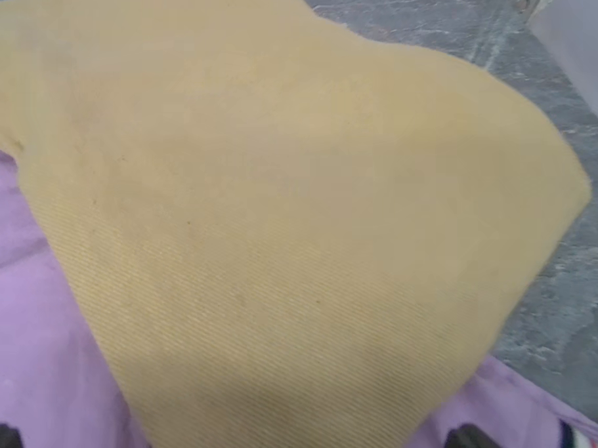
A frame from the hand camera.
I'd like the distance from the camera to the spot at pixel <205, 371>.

Close to 151 mm.

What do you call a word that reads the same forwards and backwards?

A word that reads the same in both directions is called a palindrome.

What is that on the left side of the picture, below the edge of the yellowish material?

It's a piece of purple fabric.

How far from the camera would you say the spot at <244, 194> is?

Approximately 192 mm.

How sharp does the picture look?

Slightly soft and a bit grainy

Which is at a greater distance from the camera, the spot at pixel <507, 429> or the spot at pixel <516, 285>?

The spot at pixel <516, 285> sits farther back.

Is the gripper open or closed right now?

It looks open, with dark tips set far apart at the two bottom corners.

